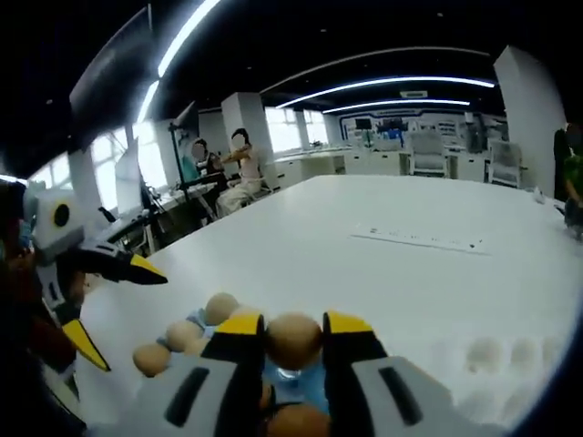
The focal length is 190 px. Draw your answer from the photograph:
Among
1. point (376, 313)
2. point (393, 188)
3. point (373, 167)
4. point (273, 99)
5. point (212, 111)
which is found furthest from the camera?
point (273, 99)

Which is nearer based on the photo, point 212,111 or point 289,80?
point 289,80

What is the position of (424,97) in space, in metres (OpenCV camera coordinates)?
(4.047, -3.971, 3.921)

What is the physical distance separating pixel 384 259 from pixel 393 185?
477mm

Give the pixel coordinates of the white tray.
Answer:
(496, 353)

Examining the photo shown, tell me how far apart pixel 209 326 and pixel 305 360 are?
12.4 centimetres

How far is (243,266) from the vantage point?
1.090ft

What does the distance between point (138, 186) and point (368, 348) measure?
65.5 cm

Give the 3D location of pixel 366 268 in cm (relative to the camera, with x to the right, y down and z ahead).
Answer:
(10.7, 6.3, 26.2)

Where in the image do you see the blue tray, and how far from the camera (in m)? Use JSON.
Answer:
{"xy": [292, 382], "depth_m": 0.109}

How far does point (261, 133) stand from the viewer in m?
4.16

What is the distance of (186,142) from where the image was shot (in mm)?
1470

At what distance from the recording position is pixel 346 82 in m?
3.70

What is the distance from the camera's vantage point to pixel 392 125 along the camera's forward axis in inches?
167.97

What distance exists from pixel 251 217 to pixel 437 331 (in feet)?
1.81

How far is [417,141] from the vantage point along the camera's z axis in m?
1.77

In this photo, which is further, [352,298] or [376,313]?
[352,298]

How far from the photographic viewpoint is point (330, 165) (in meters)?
3.46

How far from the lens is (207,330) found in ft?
0.50
